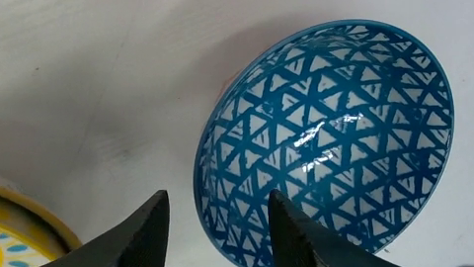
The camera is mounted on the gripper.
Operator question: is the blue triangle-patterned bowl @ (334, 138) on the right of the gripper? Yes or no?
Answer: yes
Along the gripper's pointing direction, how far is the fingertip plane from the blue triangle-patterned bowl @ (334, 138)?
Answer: 1.8 inches forward.
